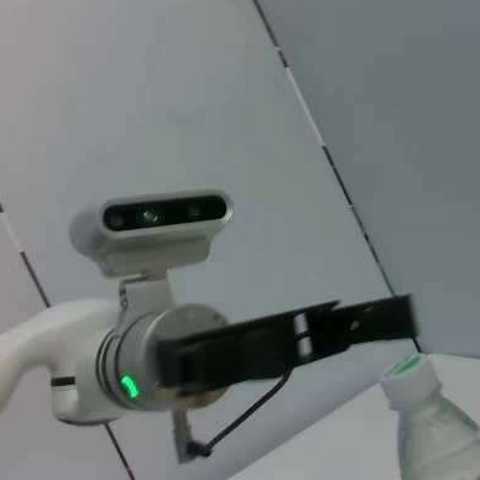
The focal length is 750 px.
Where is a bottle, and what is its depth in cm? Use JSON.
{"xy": [443, 445], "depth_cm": 41.5}
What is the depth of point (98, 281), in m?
0.87
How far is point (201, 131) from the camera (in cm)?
92.3
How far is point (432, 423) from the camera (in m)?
0.42
